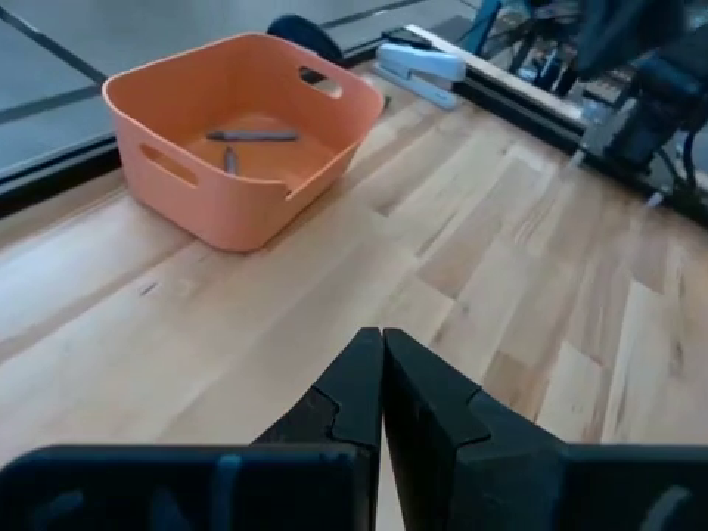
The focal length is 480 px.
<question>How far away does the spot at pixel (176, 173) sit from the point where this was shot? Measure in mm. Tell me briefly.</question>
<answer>It's about 362 millimetres away.</answer>
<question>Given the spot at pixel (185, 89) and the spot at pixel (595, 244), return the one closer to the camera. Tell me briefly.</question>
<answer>The spot at pixel (185, 89) is closer to the camera.</answer>
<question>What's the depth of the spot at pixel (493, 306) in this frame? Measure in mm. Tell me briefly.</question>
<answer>Estimated at 389 millimetres.</answer>
